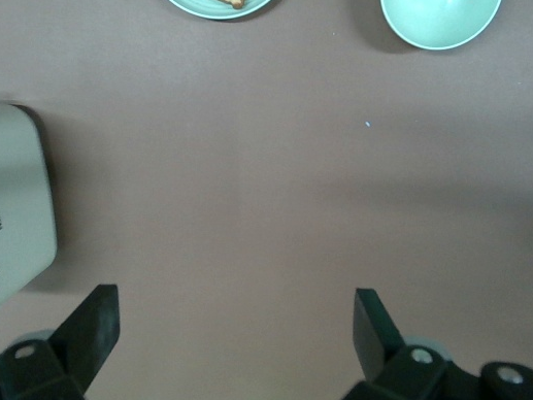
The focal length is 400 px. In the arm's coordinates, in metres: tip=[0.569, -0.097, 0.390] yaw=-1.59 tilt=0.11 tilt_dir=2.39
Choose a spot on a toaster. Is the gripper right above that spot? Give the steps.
Toaster: at (1, 195)
Going straight down, the gripper lands at: (274, 157)
Offset right in the image ≈ -0.319 m
Offset up in the image ≈ -0.024 m
Image right, in the arm's axes = (cos(yaw), sin(yaw)) = (cos(-1.59), sin(-1.59)) = (-0.019, -1.000)
Image up, in the arm's axes = (-sin(yaw), cos(yaw)) = (1.000, -0.019)
Move = offset right × image right + offset up × image up = -0.319 × (-0.019, -1.000) + (-0.024) × (1.000, -0.019) = (-0.018, 0.319) m
Target = tip + move = (0.569, -0.097) + (-0.018, 0.319) = (0.551, 0.222) m
Length of the move = √((-0.018)² + 0.319²) = 0.320 m
Lined up (within 0.02 m)? 0.320 ≥ 0.02, so no
